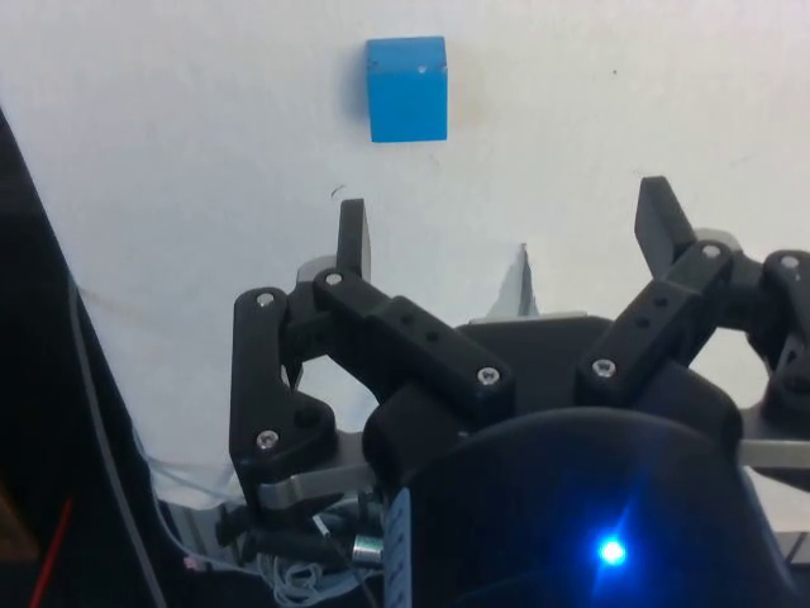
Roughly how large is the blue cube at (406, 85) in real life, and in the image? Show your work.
True span ≈ 6.5 cm
Opposite edges: (404, 39), (409, 141)
Span in pixels = √((409 - 404)² + (141 - 39)²) = 102 px
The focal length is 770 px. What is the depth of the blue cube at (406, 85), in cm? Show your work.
Depth = focal length · true span / span in pixels = 770 · 6.5 / 102 = 49.1 cm
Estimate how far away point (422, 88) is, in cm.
48.0
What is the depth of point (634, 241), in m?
0.621
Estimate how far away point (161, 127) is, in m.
0.556
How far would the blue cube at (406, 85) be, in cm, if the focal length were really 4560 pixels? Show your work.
Depth = focal length · true span / span in pixels = 4560 · 6.5 / 102 = 290.6 cm
